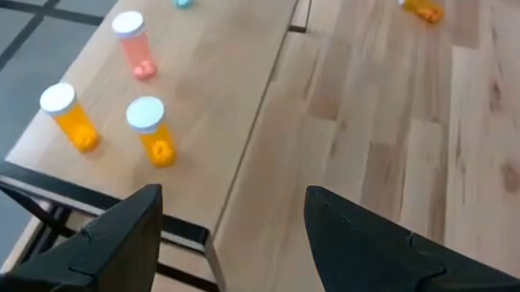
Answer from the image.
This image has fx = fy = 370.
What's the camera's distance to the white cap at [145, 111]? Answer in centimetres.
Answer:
25.4 centimetres.
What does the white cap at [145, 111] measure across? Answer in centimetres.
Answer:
2.6 centimetres.
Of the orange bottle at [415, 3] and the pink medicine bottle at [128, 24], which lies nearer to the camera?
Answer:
The pink medicine bottle.
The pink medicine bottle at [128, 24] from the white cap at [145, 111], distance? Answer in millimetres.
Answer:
95 millimetres.
